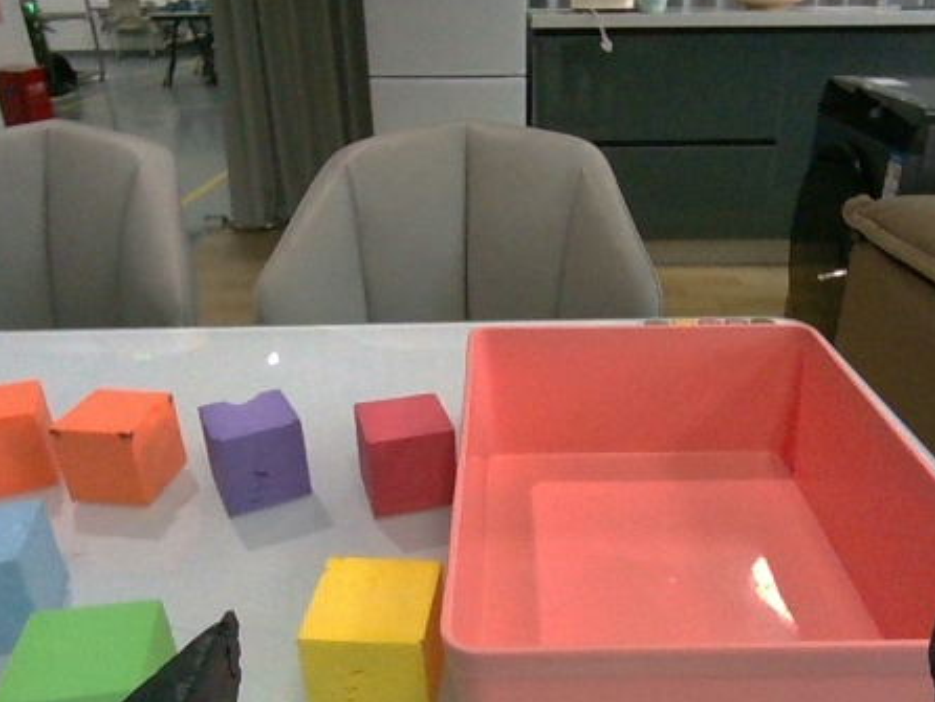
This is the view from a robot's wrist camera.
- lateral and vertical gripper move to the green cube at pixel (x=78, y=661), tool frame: 19.1 cm left and 20.1 cm down
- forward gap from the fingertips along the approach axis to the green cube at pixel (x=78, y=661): 19.8 cm
